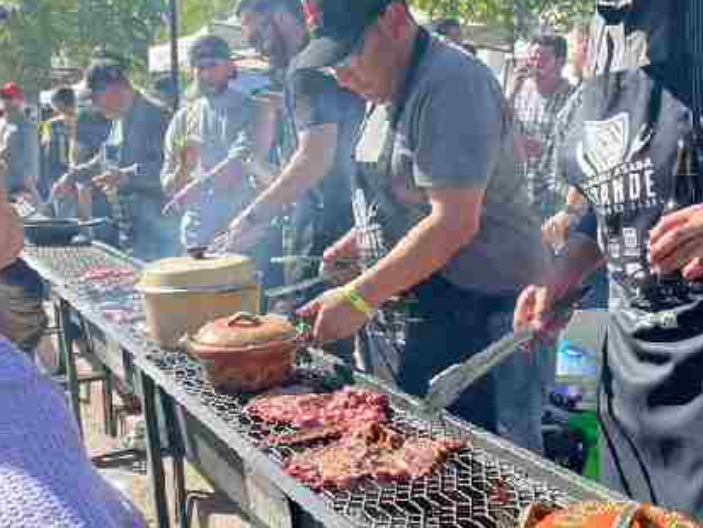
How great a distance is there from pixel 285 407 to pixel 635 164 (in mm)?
1009

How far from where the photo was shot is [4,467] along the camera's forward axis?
926 mm

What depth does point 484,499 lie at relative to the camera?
5.81 ft

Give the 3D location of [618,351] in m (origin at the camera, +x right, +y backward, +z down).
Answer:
(0.59, -2.04, 0.19)

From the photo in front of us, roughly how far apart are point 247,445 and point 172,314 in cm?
87

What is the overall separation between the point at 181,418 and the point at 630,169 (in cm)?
157

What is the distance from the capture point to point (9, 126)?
10.7 meters

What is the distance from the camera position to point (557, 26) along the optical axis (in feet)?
56.5

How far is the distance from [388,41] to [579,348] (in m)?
2.27

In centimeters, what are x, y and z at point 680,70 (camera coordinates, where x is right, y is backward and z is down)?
(64, -181, -37)

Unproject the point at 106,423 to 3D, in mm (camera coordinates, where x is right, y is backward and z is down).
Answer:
(-1621, -6020, 1052)

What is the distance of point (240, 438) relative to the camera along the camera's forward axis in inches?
83.9

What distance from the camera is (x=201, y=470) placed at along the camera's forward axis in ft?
8.96

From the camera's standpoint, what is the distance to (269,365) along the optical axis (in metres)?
2.47

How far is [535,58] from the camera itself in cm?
733

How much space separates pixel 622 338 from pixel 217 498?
10.6 ft

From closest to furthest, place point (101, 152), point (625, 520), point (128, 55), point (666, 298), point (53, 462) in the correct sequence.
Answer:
point (53, 462)
point (625, 520)
point (666, 298)
point (101, 152)
point (128, 55)

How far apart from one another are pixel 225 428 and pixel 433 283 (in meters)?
0.98

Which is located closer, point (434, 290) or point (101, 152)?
point (434, 290)

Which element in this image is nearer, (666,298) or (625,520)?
(625,520)

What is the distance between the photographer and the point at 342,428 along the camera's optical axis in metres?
2.13

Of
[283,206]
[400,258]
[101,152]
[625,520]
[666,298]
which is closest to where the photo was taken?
[625,520]
